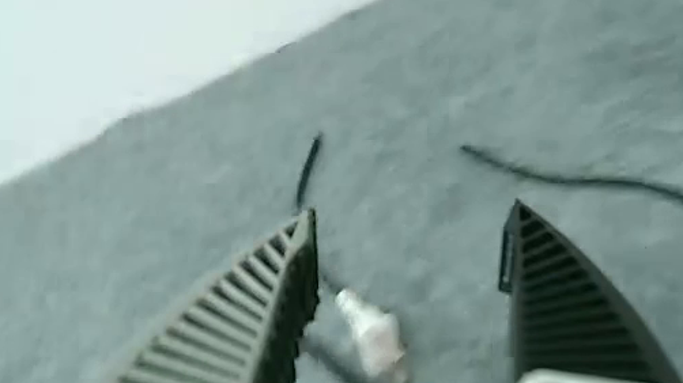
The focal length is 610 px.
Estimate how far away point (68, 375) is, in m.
0.309
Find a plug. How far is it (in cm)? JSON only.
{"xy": [376, 336], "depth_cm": 25.1}
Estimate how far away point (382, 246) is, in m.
0.304
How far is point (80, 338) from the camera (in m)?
0.325
